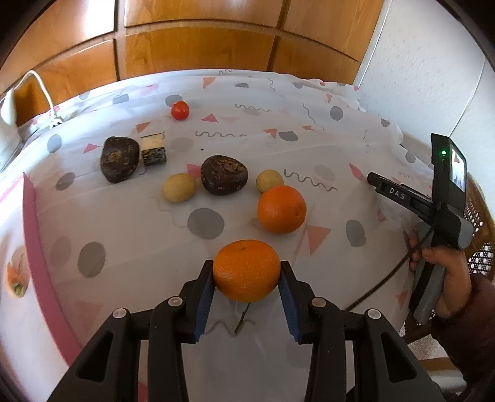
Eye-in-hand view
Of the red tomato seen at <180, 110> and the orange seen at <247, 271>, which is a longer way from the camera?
the red tomato
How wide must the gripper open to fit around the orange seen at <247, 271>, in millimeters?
38 mm
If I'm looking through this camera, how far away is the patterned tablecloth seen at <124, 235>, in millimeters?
132 mm
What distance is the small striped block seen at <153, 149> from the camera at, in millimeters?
163 mm
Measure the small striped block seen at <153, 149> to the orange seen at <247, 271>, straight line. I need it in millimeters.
147 mm
